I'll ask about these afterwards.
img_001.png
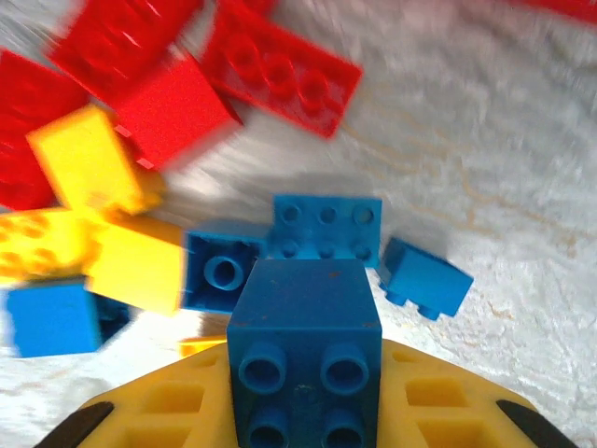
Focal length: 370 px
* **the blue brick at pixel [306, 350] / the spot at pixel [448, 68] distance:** 15.3cm
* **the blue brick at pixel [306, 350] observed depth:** 7.2cm
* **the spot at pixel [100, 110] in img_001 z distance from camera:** 14.4cm
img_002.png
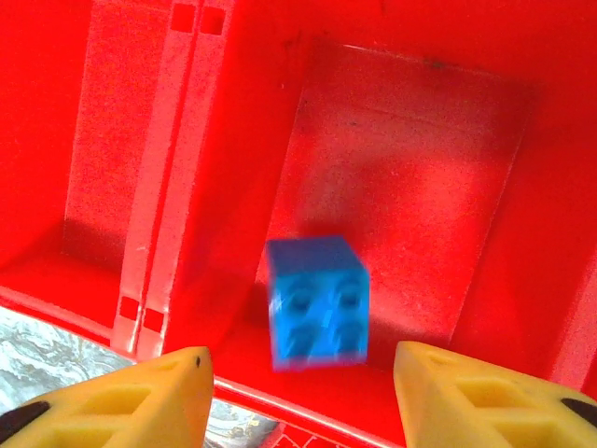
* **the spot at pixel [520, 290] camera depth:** 11.7cm
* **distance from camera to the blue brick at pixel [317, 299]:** 12.6cm
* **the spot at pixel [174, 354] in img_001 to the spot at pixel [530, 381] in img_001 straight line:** 18.7cm
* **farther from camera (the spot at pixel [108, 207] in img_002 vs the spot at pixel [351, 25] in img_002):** the spot at pixel [108, 207] in img_002
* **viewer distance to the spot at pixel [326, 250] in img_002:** 15.1cm
